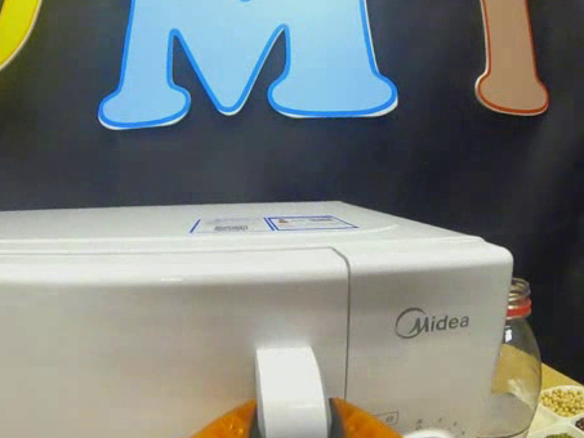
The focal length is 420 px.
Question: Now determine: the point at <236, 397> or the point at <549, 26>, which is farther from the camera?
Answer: the point at <549, 26>

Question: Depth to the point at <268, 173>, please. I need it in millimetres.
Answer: 476 mm

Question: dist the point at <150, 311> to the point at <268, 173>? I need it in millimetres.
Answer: 361 mm

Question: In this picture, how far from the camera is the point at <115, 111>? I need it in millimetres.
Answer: 461 mm

